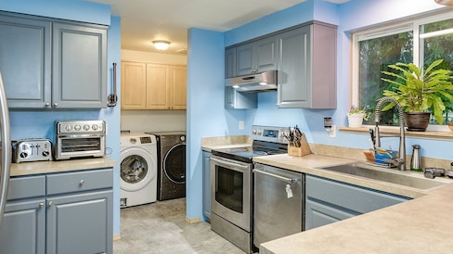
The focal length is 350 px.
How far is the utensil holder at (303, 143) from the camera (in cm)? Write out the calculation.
Edge pixels: (287, 152), (309, 144)
True span ≈ 22.5 cm
Apparent span = √((309 − 287)² + (152 − 144)²) = 23 px
Depth = focal length × true span ÷ apparent span = 350 × 22.5 ÷ 23 = 342.4 cm
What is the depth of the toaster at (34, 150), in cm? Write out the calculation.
Edge pixels: (12, 151), (51, 148)
True span ≈ 33.5 cm
Apparent span = √((51 − 12)² + (151 − 148)²) = 39 px
Depth = focal length × true span ÷ apparent span = 350 × 33.5 ÷ 39 = 300.6 cm
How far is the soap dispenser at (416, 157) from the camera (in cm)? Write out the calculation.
Edge pixels: (416, 144), (416, 171)
True span ≈ 19.9 cm
Apparent span = 171 − 144 = 27 px
Depth = focal length × true span ÷ apparent span = 350 × 19.9 ÷ 27 = 258.0 cm
